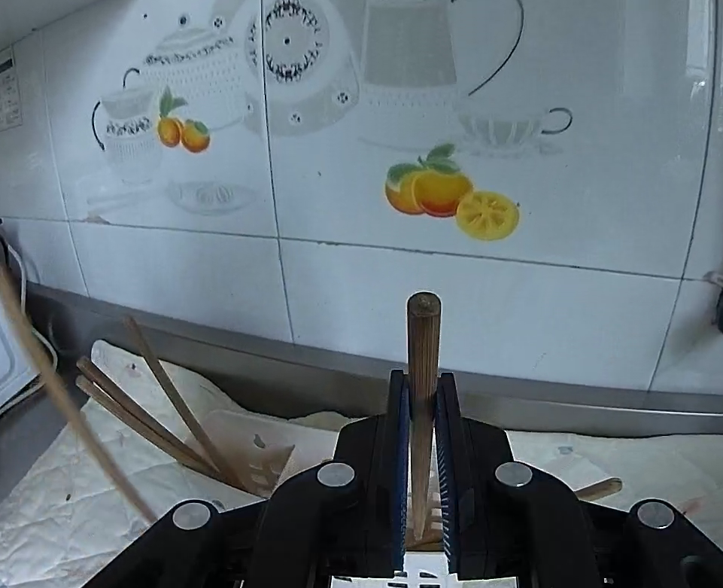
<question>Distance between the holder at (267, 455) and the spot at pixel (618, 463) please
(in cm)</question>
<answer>28.9 centimeters</answer>
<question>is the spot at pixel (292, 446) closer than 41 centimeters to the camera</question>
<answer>yep</answer>
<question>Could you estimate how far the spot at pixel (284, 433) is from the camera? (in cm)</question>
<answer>31.3 centimeters</answer>
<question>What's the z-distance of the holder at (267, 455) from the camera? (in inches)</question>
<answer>12.8 inches</answer>
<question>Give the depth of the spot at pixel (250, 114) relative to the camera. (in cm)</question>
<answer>35.1 centimeters</answer>
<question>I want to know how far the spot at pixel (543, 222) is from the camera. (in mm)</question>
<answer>309 millimeters</answer>
